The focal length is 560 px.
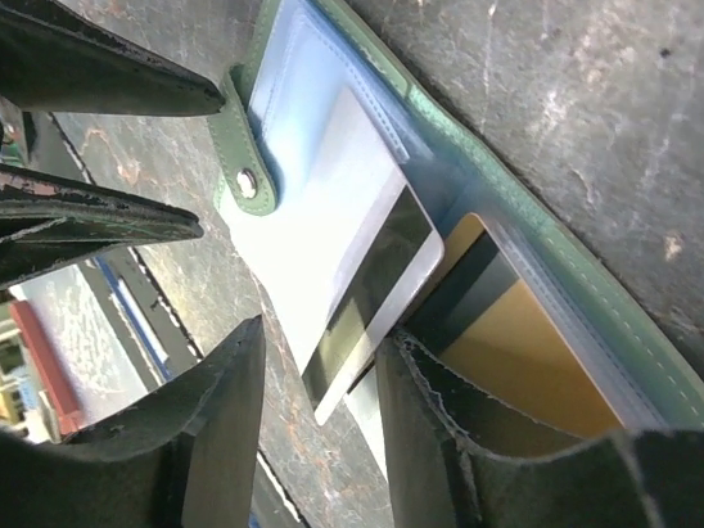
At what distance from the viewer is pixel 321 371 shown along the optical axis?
167 mm

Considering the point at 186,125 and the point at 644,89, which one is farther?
the point at 186,125

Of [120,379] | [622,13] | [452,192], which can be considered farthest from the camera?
[120,379]

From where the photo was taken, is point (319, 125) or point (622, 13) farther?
point (319, 125)

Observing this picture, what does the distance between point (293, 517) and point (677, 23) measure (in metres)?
0.255

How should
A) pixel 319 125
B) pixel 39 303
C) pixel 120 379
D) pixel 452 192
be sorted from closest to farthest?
pixel 452 192, pixel 319 125, pixel 120 379, pixel 39 303

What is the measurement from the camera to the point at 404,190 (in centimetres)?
12.1

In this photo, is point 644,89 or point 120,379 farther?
point 120,379

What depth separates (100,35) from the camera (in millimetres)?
149

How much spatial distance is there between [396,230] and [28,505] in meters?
0.097

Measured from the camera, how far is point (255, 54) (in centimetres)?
16.8

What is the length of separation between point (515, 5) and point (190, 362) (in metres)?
0.264

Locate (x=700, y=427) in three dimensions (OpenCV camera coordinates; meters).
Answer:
(0.060, 0.028, 0.098)

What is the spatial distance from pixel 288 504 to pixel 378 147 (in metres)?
0.207

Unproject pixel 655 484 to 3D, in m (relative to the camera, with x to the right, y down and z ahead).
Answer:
(0.017, 0.013, 0.032)

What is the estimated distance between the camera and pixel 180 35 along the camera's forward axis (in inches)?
8.07

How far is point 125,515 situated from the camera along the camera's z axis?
1.98 inches

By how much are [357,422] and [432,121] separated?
10.3cm

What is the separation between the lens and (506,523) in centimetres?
5.3

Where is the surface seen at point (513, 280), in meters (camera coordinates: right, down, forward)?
(0.032, 0.003, 0.112)

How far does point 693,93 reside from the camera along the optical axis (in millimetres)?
89

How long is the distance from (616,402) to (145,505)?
3.28 inches

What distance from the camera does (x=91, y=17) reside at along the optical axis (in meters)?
0.265
